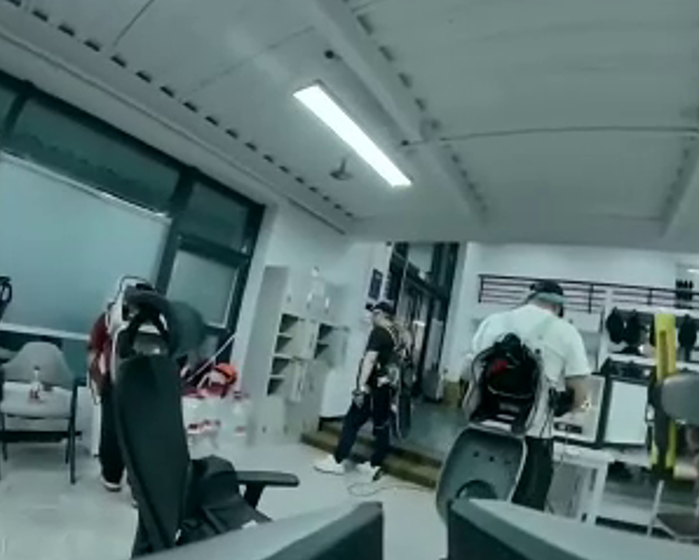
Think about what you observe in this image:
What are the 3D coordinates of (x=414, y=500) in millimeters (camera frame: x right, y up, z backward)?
(470, -1723, -2406)

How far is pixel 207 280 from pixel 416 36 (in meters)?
2.943

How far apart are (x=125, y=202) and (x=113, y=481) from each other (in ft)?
7.548

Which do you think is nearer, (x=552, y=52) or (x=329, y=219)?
(x=552, y=52)

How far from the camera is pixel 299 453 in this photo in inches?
123.77

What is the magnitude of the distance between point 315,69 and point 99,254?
2318 mm

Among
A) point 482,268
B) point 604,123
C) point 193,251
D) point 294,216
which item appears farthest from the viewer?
point 482,268

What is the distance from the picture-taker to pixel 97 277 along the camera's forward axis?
282.4 cm

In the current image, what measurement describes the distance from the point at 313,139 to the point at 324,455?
9.792 ft

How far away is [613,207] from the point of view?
2745 millimetres

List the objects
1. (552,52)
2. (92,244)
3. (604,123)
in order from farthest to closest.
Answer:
(92,244) > (604,123) > (552,52)

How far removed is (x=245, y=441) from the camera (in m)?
3.085

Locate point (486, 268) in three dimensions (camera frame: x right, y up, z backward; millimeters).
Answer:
(2076, 207, -5122)

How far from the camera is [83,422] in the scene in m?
2.288

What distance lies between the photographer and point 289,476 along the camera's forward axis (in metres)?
1.139

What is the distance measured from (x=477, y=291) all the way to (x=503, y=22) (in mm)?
3882

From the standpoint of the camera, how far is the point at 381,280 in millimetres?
4550

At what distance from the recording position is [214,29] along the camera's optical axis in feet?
6.584

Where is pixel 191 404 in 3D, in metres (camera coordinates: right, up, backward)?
(-1.415, -1.058, -2.911)

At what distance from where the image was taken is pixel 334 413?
12.976 ft

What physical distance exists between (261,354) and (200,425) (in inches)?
34.67

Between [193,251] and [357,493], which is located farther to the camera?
[193,251]

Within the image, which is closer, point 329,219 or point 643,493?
point 643,493
